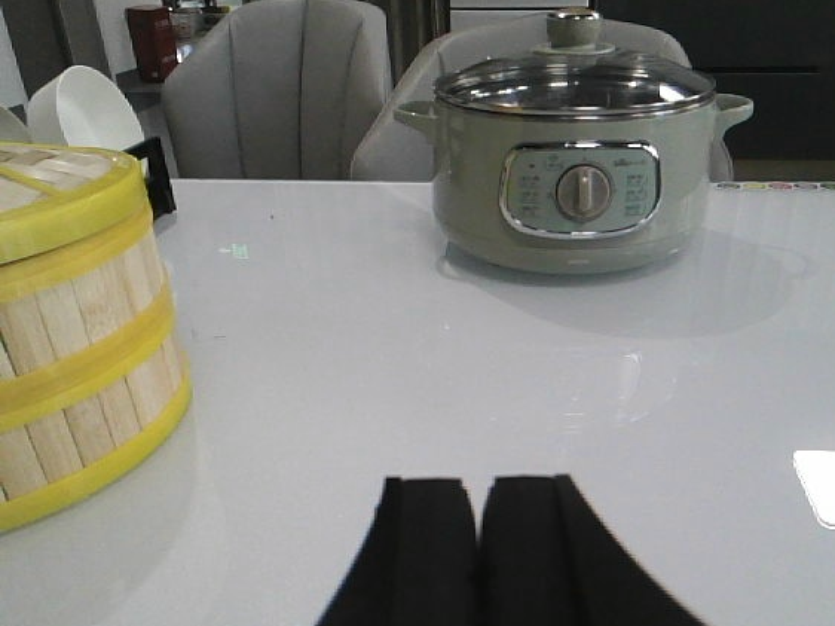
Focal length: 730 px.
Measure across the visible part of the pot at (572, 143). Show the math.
True size ≈ 25.8 cm
Edges: (437, 79), (698, 226)
Size in the image = sqrt((698 - 437)^2 + (226 - 79)^2) = 300 px
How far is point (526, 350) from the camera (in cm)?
51.3
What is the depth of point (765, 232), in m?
0.71
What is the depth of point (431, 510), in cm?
10.5
